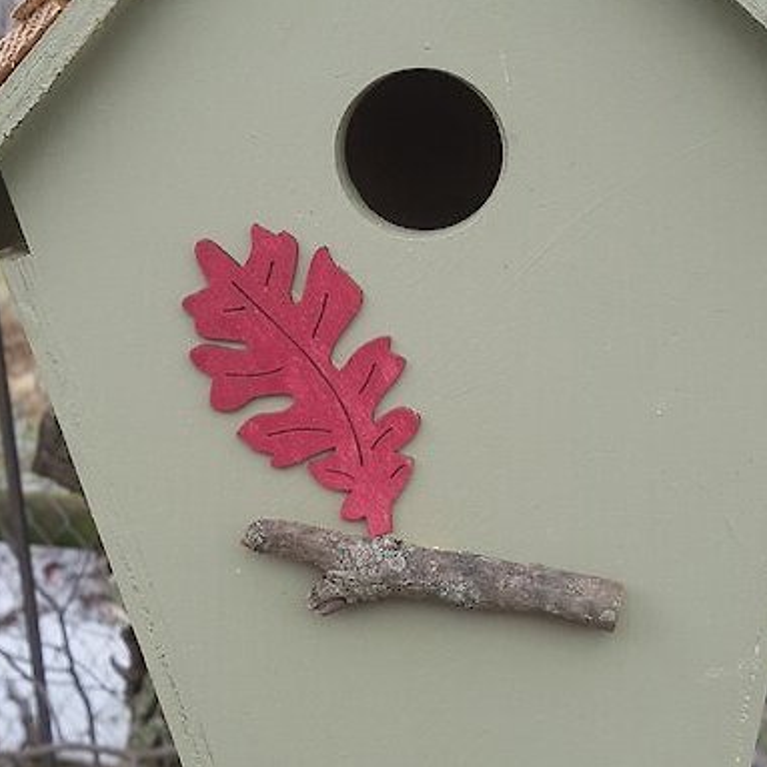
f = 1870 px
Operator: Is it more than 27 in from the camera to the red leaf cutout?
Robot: No
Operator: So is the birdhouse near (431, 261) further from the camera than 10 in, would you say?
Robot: Yes
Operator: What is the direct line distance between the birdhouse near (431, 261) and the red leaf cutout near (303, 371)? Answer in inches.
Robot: 1.5 in
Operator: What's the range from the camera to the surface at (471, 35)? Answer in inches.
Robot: 15.9 in
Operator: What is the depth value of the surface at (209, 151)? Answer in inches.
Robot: 16.2 in
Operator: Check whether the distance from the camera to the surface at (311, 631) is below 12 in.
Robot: No
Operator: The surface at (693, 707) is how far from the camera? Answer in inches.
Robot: 17.0 in
